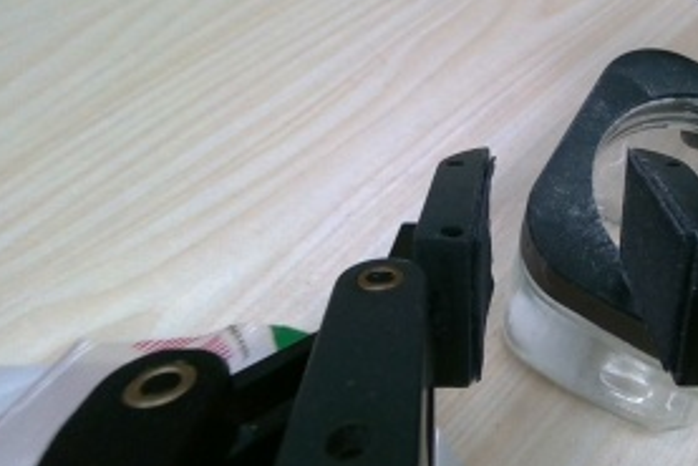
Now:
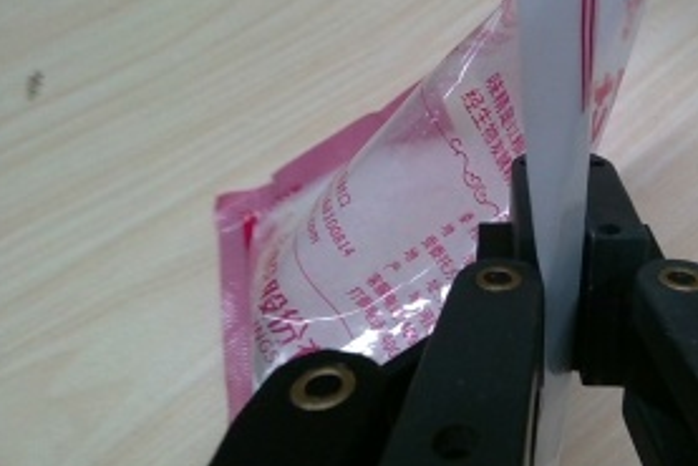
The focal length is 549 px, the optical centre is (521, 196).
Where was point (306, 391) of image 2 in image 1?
on the gripper
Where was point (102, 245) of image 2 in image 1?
out of view
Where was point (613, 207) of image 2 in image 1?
on the gripper
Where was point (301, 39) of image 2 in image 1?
out of view
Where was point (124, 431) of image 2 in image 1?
out of view
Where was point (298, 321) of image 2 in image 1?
out of view
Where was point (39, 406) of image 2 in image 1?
out of view
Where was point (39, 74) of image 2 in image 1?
out of view
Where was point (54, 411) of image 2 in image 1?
out of view
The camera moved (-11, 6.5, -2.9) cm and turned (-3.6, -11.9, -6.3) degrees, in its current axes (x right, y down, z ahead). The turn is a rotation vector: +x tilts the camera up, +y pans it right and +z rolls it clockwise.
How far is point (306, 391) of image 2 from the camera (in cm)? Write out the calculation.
Same point in image 1: it moves with the camera, so can't triangulate
Estimated depth ≈ 6.0 cm
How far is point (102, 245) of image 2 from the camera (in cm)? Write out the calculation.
Same point in image 1: out of view, so can't triangulate
Estimated depth ≈ 20.0 cm
